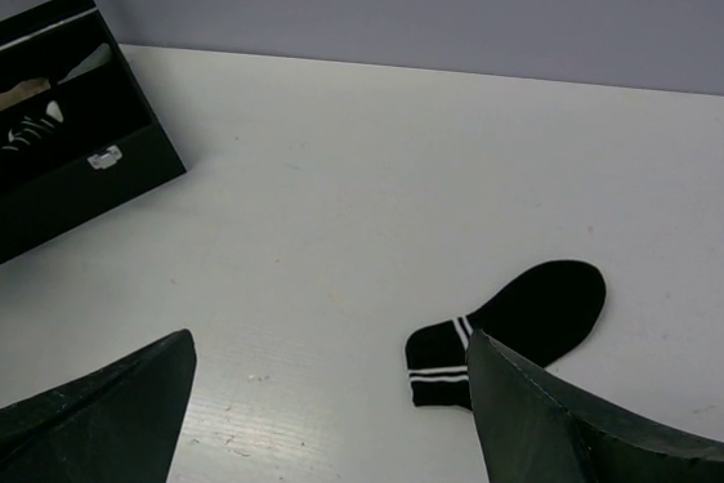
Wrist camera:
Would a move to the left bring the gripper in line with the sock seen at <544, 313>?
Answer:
No
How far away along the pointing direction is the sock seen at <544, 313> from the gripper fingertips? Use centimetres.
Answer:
18
